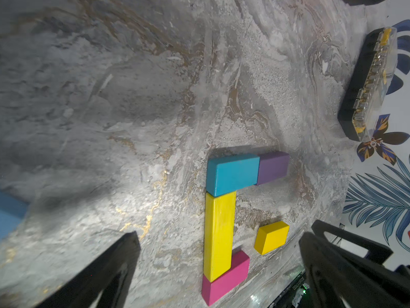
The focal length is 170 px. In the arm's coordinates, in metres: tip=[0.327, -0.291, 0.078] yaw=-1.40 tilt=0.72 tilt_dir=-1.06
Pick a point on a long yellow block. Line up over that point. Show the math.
Long yellow block: at (219, 234)
Going straight down, the gripper lands at: (170, 194)
Error right in the image: about 0.040 m
Error up in the image: about -0.049 m
Image right, in the arm's axes = (cos(yaw), sin(yaw)) = (cos(-1.40), sin(-1.40)) = (0.170, -0.985)
Image up, in the arm's axes = (-sin(yaw), cos(yaw)) = (0.985, 0.170)
Move = error right * image right + error up * image up = 0.040 * (0.170, -0.985) + (-0.049) * (0.985, 0.170) = (-0.041, -0.048) m
New position = tip + move = (0.327, -0.291) + (-0.041, -0.048) = (0.286, -0.339) m
Distance to move = sqrt((-0.041)^2 + (-0.048)^2) = 0.063 m
Lined up before moving (within 0.02 m)? 0.063 >= 0.02, so no
